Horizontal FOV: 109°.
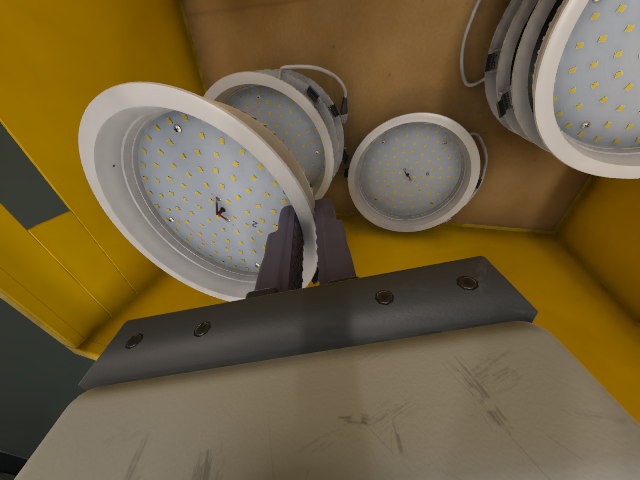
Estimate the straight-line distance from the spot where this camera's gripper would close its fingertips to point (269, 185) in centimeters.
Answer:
3.4

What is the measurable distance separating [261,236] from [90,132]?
0.12 m

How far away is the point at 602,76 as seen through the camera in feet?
0.52

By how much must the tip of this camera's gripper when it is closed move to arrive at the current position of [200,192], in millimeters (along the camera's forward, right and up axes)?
(23, -84, 20)

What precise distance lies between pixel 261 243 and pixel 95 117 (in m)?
0.12

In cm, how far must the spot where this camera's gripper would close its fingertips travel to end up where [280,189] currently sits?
2.7

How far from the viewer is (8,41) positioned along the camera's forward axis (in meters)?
0.18

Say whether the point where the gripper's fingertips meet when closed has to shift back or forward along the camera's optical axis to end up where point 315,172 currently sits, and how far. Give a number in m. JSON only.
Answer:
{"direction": "forward", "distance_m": 0.151}

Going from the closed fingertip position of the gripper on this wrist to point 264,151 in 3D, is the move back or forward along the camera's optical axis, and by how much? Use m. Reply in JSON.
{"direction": "back", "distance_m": 0.040}

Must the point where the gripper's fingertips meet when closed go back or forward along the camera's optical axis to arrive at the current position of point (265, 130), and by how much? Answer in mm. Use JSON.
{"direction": "back", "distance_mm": 19}

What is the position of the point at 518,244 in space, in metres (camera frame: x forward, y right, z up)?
(0.341, 0.296, -0.007)

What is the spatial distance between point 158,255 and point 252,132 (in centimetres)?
15.7

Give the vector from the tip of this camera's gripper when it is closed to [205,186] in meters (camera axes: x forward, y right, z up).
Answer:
(0.017, -0.077, 0.023)

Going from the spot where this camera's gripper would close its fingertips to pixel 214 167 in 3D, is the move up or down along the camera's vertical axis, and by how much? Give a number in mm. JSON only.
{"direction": "up", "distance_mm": 33}

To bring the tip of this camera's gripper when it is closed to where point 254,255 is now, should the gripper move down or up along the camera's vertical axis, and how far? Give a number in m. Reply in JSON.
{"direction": "down", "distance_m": 0.030}

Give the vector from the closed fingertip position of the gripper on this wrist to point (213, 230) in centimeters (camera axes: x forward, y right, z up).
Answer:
(4.6, -8.5, -0.8)

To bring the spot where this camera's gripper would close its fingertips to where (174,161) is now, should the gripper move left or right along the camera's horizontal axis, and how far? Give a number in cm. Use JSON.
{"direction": "left", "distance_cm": 9.6}

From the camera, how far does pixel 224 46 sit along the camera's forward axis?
32.1 cm

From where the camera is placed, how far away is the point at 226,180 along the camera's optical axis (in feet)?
0.53

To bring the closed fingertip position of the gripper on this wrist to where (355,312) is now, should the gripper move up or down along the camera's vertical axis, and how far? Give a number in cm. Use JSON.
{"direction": "down", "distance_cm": 3.5}
